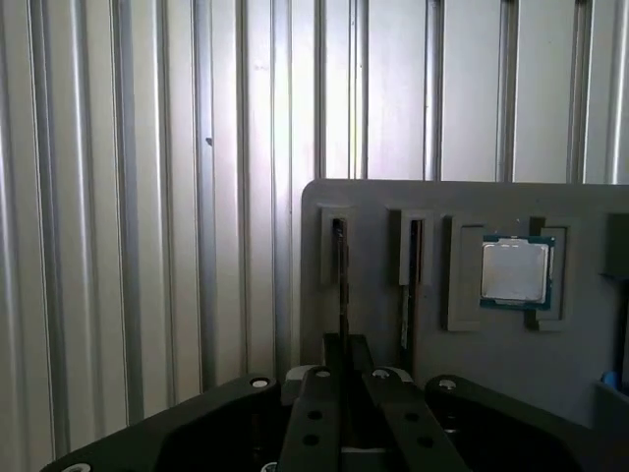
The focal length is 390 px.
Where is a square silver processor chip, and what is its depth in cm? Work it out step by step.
Position in the image: (516, 263)
Edges: (482, 271), (549, 273)
Apparent size = sqrt((549 - 482)^2 + (273 - 271)^2) = 67 px
Real size: about 3.2 cm
Depth = focal length * real size / apparent size = 390 * 3.2 / 67 = 18.6 cm
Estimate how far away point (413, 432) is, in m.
0.08
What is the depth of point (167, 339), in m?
0.21
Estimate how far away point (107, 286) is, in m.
0.20
